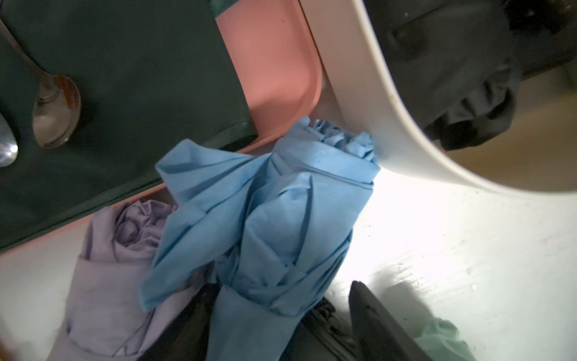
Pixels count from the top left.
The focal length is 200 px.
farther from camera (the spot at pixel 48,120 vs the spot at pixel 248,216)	The spot at pixel 48,120
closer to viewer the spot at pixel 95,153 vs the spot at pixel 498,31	The spot at pixel 498,31
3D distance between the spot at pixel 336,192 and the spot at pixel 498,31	8.2 cm
